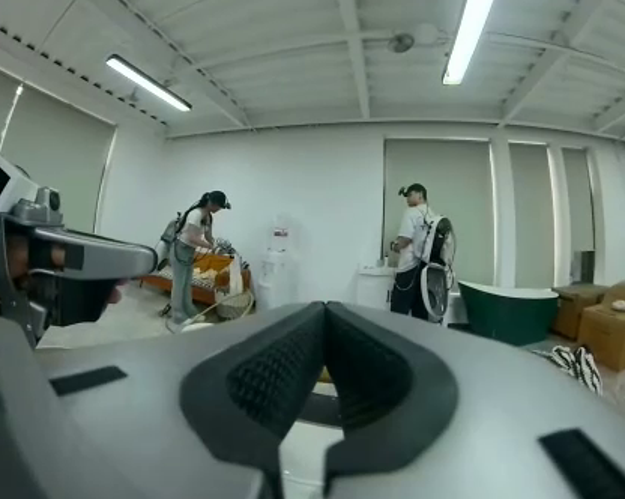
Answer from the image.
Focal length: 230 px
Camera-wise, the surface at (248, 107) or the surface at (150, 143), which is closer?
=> surface at (248, 107)
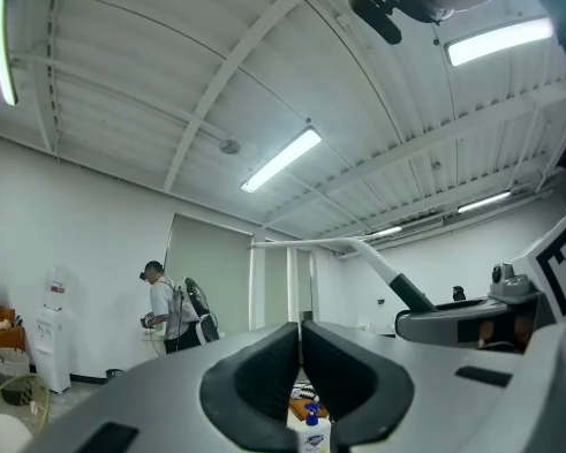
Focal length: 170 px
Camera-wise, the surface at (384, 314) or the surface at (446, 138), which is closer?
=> surface at (446, 138)
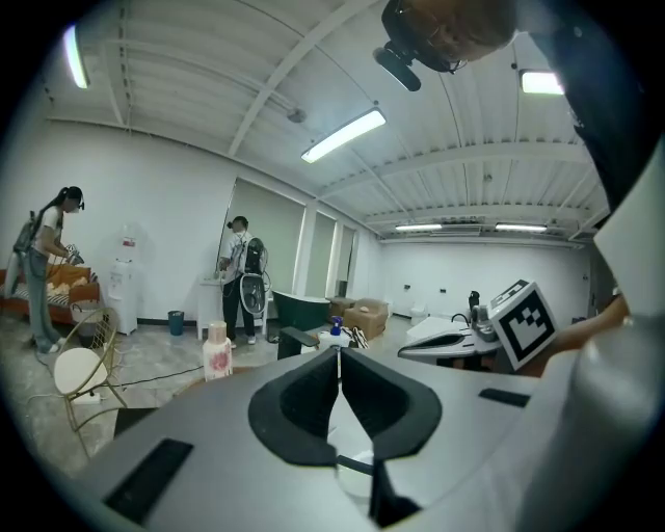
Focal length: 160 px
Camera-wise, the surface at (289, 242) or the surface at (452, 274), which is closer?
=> surface at (289, 242)
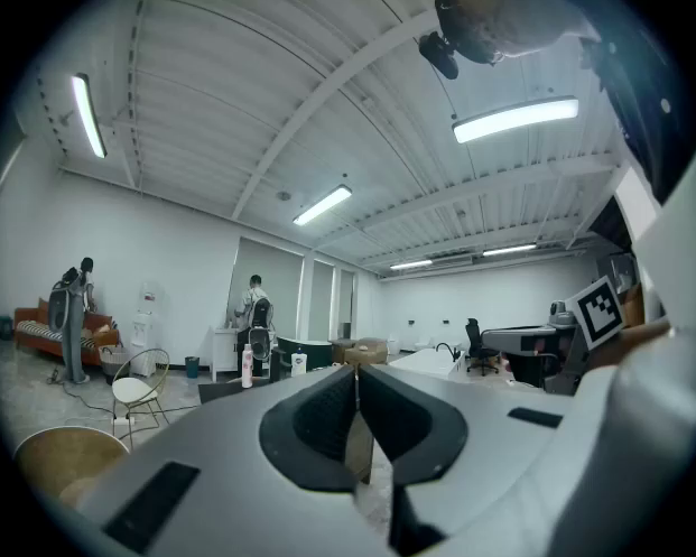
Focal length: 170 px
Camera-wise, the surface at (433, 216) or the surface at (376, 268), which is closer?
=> surface at (433, 216)
